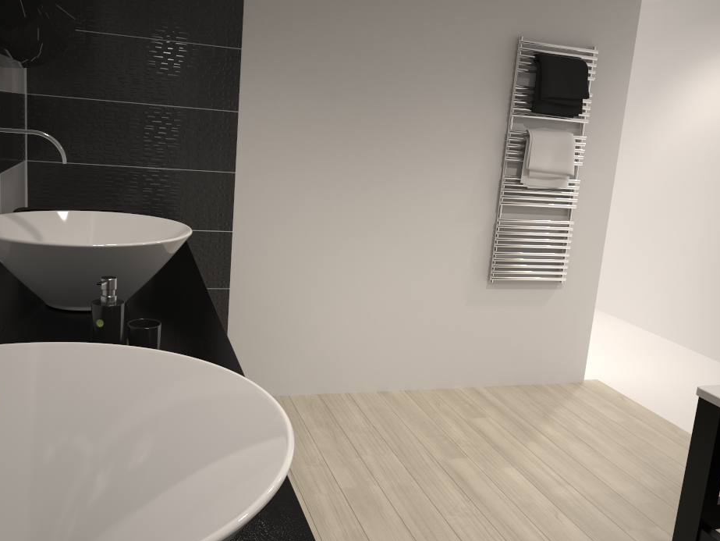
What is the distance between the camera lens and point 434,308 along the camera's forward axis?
147 inches

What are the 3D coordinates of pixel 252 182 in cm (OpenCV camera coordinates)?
(-51, -42, 327)

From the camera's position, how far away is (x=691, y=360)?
4.80 m

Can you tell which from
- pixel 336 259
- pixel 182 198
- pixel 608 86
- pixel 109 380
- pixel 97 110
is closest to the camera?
pixel 109 380

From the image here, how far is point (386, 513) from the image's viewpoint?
8.42 ft

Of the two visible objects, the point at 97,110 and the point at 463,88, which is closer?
the point at 97,110

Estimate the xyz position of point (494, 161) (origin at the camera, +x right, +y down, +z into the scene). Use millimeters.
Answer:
(712, -573, 3645)

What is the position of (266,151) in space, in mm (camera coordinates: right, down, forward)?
(-443, -561, 3258)

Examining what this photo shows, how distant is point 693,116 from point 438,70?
2595 mm

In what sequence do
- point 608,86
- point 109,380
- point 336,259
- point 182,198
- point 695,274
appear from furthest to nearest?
1. point 695,274
2. point 608,86
3. point 336,259
4. point 182,198
5. point 109,380

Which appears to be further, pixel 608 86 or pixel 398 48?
pixel 608 86

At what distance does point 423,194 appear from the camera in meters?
3.56

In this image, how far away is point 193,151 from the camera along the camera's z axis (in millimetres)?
3151

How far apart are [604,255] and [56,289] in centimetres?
510

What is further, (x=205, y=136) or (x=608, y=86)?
(x=608, y=86)

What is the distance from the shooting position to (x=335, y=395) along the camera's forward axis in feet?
11.9

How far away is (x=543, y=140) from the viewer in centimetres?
361

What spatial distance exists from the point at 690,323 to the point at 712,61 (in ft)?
6.14

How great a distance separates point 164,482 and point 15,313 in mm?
1140

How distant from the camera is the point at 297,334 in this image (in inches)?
138

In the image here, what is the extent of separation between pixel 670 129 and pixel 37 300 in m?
4.81

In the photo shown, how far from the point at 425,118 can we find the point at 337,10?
0.68 metres

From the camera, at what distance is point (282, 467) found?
0.66 m
